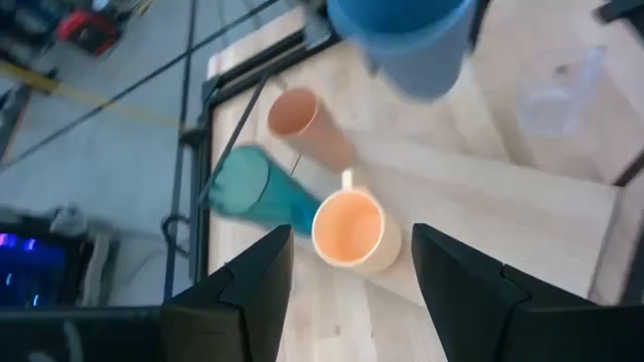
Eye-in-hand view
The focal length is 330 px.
1. Would the lens need a longer focus distance for the blue cup at (424, 66) than for the orange mug at (307, 140)?
1. no
2. yes
1
2. Sweeping across the image from its left edge, which of the blue cup at (424, 66) or the orange mug at (307, 140) would the gripper draw level with first?
1. the blue cup
2. the orange mug
2
3. Which fits the blank to make this false, closer to or farther from: 'the cream handled ceramic mug at (356, 231) is ___ the camera than the blue cup at (424, 66)'?
1. farther from
2. closer to
2
4. Measuring each object's horizontal distance from the right edge of the image, which is farther, the blue cup at (424, 66) or the orange mug at (307, 140)?
1. the blue cup
2. the orange mug
2
